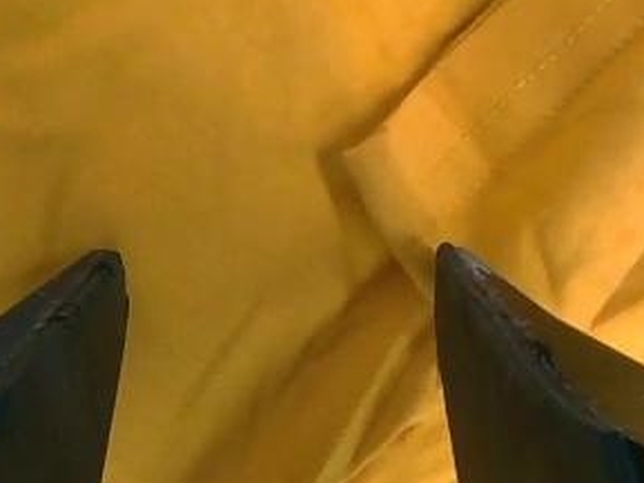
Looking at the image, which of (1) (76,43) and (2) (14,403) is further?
(1) (76,43)

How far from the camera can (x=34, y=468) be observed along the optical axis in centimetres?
9.8

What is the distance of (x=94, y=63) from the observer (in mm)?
135

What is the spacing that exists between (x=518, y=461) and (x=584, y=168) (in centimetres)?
6.8

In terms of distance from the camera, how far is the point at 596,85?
0.155 m

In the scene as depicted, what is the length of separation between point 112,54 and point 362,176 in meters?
0.048

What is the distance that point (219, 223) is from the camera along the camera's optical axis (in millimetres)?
149

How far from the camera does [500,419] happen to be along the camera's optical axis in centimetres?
10.7

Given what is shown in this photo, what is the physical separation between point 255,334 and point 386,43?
0.186ft

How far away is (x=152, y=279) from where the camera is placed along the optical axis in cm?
14.8

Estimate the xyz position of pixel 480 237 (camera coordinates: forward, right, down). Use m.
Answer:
(0.158, 0.028, -0.001)

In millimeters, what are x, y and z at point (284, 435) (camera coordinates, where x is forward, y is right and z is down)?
(160, -7, 34)

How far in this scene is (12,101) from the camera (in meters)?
0.132

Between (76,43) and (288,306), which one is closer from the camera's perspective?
(76,43)

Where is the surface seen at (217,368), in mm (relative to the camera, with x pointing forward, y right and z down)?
(156, -19, 22)

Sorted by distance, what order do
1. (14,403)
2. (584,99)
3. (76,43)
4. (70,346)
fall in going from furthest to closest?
(584,99) > (76,43) > (70,346) > (14,403)

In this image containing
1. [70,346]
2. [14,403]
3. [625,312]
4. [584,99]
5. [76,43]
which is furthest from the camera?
[625,312]

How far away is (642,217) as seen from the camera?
0.156 metres

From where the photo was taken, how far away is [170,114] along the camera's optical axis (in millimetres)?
141

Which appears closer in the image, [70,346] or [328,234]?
[70,346]

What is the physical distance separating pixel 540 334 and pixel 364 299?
0.059 m

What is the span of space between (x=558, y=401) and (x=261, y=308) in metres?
0.077

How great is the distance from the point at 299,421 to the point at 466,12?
8.0 centimetres
